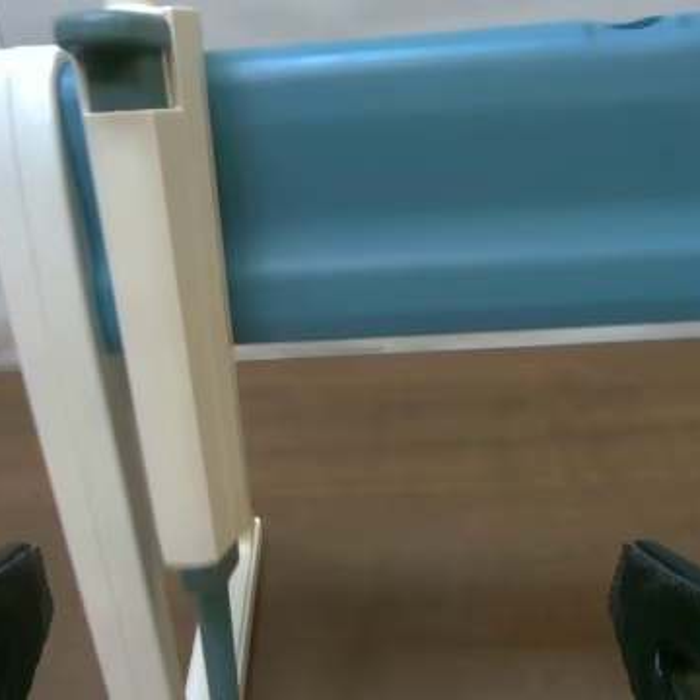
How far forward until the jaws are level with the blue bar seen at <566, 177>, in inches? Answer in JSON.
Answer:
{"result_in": 3.2}
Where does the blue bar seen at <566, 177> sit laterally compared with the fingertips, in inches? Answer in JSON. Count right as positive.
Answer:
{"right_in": 2.2}
